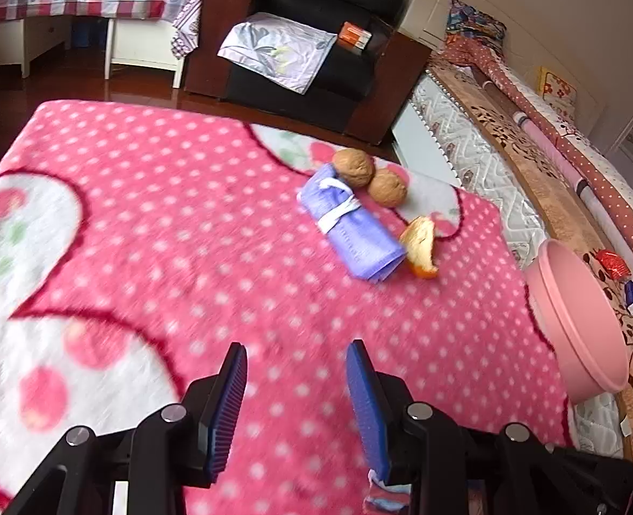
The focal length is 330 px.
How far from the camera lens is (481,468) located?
6.3 cm

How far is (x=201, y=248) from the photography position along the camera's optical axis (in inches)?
7.72

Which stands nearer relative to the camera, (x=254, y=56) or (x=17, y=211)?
(x=17, y=211)

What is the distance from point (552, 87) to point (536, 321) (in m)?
2.183

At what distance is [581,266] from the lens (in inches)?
15.00

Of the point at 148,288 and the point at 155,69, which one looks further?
the point at 155,69

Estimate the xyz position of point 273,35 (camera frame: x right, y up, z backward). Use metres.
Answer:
(-0.150, 0.835, -1.038)

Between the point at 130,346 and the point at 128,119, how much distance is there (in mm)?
200

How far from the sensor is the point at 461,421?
0.189 metres

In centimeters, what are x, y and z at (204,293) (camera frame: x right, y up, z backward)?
(-6.3, -2.0, -17.8)

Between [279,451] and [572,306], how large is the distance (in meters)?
0.496

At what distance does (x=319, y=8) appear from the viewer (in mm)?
1274

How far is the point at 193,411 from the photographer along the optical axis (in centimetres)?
7.8

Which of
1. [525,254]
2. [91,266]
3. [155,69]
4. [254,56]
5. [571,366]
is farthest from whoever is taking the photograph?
[155,69]

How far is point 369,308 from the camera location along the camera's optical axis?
22.0cm

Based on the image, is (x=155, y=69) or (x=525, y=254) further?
(x=155, y=69)

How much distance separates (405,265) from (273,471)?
7.21 inches

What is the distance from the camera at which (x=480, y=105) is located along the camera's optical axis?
91.7 centimetres

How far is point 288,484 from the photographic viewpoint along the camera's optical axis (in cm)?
13.1

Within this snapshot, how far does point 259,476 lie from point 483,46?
5.809 feet

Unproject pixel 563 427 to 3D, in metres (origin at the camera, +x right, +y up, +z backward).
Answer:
(0.227, -0.149, -0.207)

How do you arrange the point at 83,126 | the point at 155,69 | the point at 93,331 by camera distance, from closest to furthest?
the point at 93,331
the point at 83,126
the point at 155,69

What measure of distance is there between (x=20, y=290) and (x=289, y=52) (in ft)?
4.021
